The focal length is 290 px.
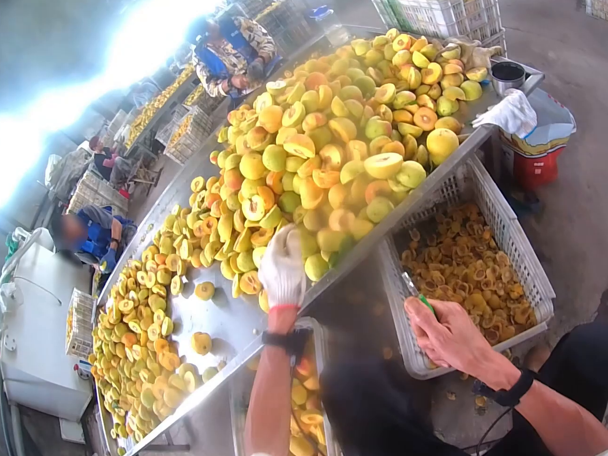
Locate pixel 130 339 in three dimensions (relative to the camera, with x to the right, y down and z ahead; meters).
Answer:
(-0.752, 0.450, 0.981)

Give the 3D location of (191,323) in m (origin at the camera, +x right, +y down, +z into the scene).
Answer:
(-0.385, 0.310, 0.870)

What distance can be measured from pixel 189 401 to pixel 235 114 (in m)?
1.164

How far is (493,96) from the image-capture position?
0.576 m

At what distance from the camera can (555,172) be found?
0.699 m

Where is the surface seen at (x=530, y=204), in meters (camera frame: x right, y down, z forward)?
(0.774, -0.082, 0.767)

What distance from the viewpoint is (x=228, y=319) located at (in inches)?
30.75

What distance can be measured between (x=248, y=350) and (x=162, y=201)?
1132 millimetres

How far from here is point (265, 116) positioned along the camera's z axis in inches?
28.23

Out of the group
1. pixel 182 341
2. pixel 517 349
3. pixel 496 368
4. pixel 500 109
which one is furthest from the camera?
pixel 182 341

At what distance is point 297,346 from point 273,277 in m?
0.383

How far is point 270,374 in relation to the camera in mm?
409

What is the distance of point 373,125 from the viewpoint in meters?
0.625

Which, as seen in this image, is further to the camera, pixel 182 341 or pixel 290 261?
pixel 182 341

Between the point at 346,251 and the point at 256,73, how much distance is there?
1.216m

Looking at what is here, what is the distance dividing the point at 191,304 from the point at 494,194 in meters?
0.984

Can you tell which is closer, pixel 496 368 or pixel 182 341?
pixel 496 368

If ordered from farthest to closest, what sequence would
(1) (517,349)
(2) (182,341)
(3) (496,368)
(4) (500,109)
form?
(2) (182,341) > (1) (517,349) > (4) (500,109) > (3) (496,368)

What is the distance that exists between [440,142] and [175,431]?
1.920 m

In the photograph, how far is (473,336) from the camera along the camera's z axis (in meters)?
0.271

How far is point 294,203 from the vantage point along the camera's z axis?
0.718 metres

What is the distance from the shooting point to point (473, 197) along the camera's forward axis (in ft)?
2.740

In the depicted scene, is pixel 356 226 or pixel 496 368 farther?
pixel 356 226
